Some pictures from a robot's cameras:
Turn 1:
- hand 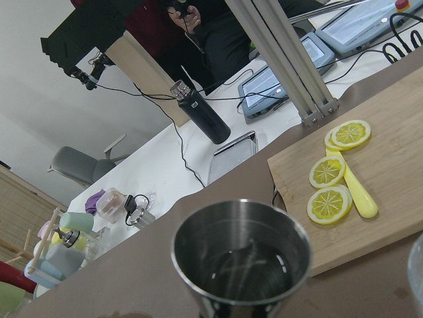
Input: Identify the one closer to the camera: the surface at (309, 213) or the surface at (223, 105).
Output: the surface at (309, 213)
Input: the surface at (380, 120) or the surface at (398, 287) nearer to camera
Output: the surface at (398, 287)
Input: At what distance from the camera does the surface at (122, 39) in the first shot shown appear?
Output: ~105.4cm
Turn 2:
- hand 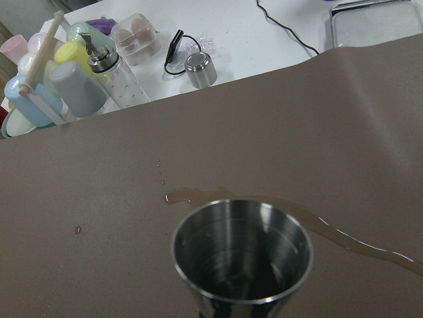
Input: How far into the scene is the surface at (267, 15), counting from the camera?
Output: ~71.8cm
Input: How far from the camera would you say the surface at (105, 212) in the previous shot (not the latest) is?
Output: ~108.5cm
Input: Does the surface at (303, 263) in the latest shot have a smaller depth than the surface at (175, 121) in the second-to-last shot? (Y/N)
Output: Y
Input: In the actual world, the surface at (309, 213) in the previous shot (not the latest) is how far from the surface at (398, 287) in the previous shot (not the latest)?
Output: ~13.6cm
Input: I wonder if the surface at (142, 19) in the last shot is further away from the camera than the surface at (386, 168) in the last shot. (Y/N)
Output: Y
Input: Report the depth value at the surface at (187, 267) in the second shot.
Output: ~18.7cm
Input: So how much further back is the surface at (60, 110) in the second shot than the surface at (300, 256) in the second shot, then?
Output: ~40.9cm
